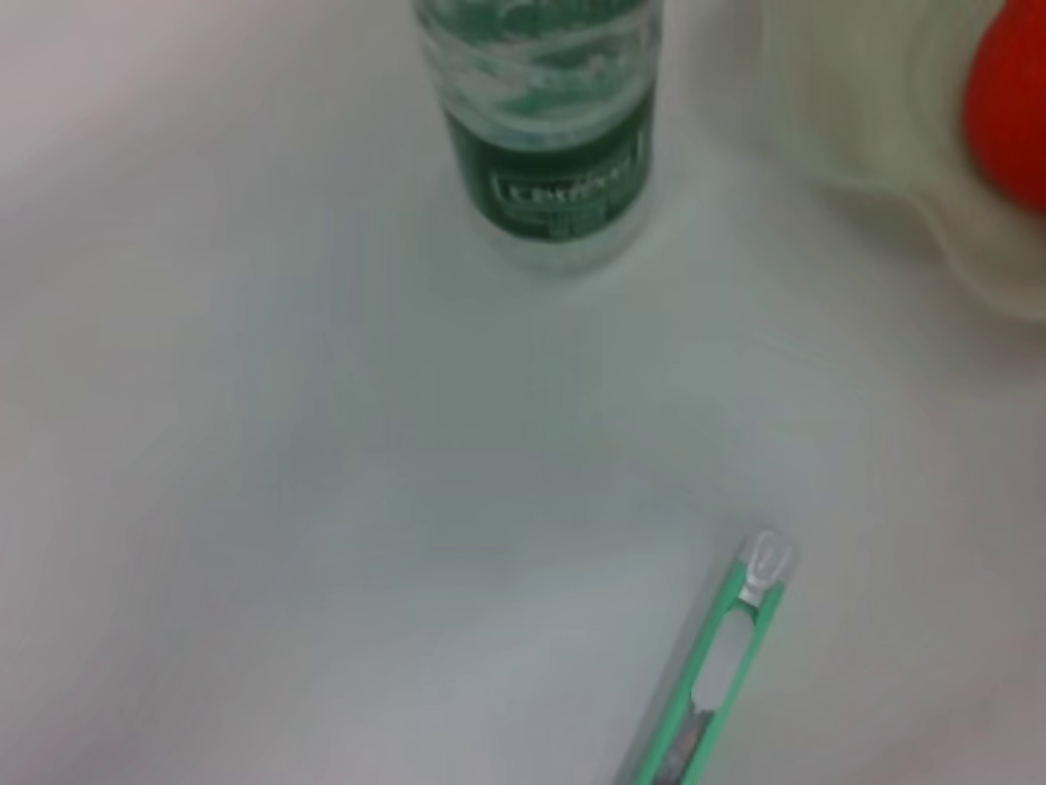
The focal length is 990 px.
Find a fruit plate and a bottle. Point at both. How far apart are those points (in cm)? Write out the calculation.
Fruit plate: pixel (867, 133), depth: about 32.2 cm
Bottle: pixel (548, 133), depth: about 23.8 cm
Difference in the image plane: about 10.6 cm
Depth difference = 32.2 - 23.8 = 8.4 cm
Distance = sqrt(difference in the image plane^2 + depth difference^2) = sqrt(10.6^2 + 8.4^2) = 13.5 cm
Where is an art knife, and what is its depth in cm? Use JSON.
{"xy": [719, 671], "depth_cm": 27.7}
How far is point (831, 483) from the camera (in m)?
0.291
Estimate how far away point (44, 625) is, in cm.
29.8
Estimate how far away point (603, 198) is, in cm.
27.2
